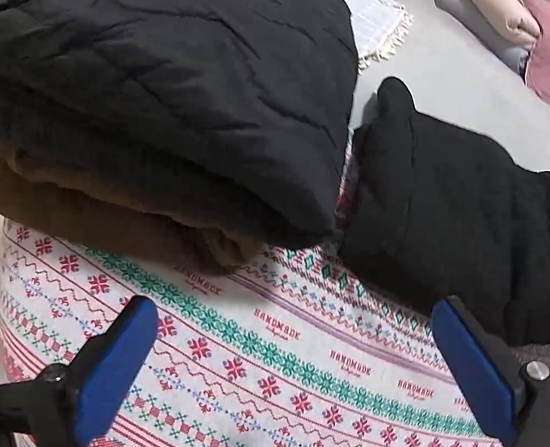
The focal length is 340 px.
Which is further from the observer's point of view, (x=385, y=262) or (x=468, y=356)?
(x=385, y=262)

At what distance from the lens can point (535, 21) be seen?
93.8cm

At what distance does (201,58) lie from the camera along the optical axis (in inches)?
5.51

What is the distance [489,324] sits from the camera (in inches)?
10.78

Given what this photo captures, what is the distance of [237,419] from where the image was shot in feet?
0.61

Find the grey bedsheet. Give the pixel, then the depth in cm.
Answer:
[467, 79], 72.1 cm

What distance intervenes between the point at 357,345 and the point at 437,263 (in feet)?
0.33

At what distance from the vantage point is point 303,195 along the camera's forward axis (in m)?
0.18

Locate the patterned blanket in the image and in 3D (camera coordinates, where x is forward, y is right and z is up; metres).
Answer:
(284, 390), at (0.207, 0.005, -0.110)

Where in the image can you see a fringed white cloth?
(376, 20)

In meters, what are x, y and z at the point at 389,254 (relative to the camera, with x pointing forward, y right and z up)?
(0.269, 0.094, -0.026)

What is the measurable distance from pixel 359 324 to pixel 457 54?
94.6 centimetres

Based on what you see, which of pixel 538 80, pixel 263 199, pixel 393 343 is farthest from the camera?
pixel 538 80

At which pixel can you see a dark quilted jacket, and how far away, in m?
(151, 79), 0.135 m

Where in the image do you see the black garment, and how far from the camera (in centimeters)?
(467, 217), 31.0 centimeters

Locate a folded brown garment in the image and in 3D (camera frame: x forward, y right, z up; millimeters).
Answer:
(101, 212), at (209, -116, 7)

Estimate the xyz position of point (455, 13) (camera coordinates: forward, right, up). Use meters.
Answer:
(1.254, 0.861, 1.012)

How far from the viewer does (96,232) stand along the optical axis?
0.21 m

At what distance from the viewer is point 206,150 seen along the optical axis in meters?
0.16

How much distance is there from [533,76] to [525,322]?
1.41 meters

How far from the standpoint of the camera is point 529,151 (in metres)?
0.63

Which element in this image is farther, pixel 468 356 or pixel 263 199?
pixel 263 199

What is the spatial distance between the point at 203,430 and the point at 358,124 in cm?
37.5
